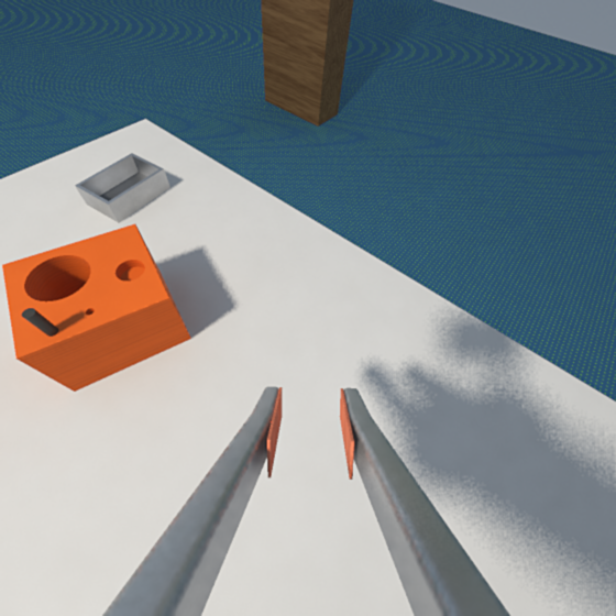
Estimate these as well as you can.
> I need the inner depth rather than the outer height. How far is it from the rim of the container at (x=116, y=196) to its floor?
21 mm.
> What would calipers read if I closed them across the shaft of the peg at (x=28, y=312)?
7 mm.
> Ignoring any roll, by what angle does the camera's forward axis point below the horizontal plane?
57°.
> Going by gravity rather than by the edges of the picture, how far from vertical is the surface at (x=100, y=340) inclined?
0°.
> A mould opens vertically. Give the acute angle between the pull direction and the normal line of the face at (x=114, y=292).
0°.
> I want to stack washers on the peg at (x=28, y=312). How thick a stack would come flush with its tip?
23 mm.
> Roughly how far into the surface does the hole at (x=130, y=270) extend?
8 mm.
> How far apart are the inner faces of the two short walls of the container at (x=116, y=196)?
69 mm.
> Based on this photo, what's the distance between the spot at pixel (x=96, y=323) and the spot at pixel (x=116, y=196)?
222 mm.
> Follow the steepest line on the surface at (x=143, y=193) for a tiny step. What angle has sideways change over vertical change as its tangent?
0°.
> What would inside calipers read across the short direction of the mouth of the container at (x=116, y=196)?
44 mm.
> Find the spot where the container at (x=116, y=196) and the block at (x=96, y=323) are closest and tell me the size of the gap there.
88 mm.
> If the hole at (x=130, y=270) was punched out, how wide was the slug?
20 mm.
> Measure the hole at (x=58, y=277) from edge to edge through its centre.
42 mm.
